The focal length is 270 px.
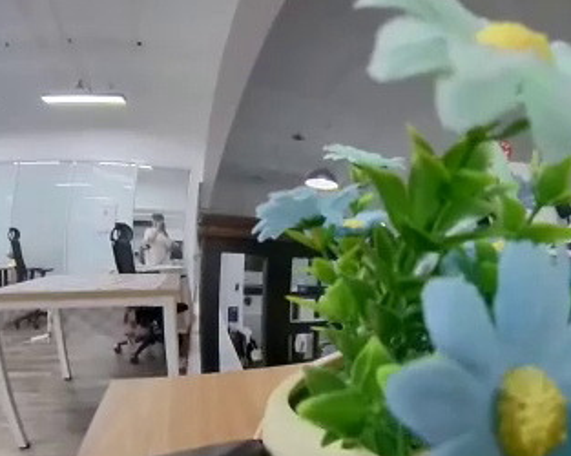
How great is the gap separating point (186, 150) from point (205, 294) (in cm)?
467.2

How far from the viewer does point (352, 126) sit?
4.571 meters

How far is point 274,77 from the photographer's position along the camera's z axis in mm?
3732

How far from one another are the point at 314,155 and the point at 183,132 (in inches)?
96.85

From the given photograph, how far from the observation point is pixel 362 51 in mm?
3019

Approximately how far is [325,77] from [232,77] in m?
2.017

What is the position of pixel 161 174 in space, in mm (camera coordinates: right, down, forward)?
(-2071, -940, 4849)

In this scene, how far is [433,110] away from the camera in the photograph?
3.686m

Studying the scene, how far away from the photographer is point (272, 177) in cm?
644.5

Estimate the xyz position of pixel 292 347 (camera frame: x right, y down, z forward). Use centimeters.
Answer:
(0.7, 27.6, 61.4)

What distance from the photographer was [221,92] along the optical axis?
2172 millimetres

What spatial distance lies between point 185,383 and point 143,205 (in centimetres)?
491.1

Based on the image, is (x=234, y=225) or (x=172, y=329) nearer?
(x=234, y=225)

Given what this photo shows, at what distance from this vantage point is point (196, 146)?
478.5cm

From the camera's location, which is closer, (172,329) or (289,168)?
(172,329)

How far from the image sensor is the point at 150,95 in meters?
4.456

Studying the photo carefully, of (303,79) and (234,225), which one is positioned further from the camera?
(303,79)

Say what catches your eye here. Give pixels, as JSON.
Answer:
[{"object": "blue daisy", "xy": [522, 404]}]
